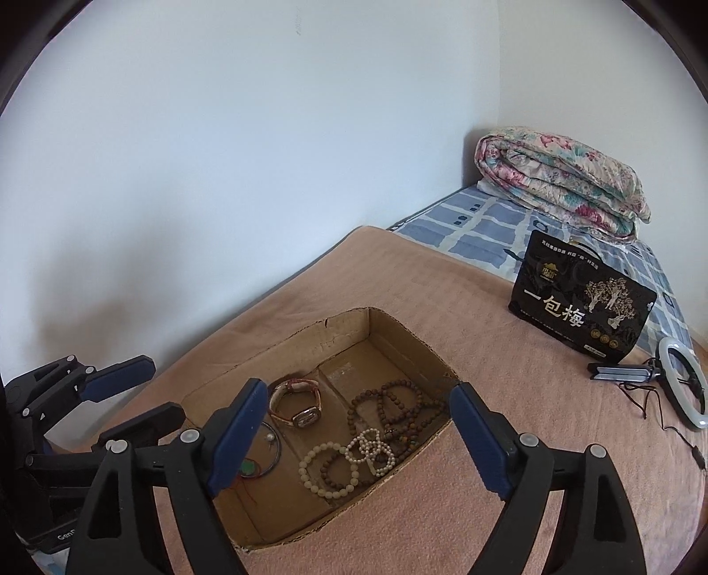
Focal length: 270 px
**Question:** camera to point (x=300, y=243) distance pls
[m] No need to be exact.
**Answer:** 0.47

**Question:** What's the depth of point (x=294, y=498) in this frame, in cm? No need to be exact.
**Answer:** 21

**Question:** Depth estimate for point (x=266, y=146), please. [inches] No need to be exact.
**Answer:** 13

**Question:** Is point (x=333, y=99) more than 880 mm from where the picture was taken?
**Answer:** No

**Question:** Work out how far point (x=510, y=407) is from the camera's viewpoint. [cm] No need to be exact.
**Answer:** 28

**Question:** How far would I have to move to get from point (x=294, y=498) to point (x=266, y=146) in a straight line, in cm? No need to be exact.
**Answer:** 44

